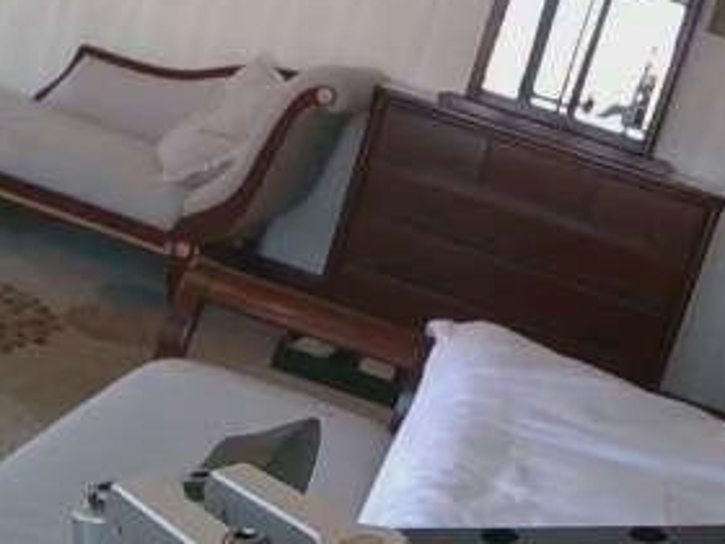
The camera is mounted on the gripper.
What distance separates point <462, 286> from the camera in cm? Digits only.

330

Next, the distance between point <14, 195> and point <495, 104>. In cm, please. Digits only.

160

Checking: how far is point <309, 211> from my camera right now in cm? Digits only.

379

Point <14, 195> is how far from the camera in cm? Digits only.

329

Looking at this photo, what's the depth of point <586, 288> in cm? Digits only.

322

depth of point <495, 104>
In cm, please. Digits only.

359

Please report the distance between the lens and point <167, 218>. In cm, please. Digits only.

318

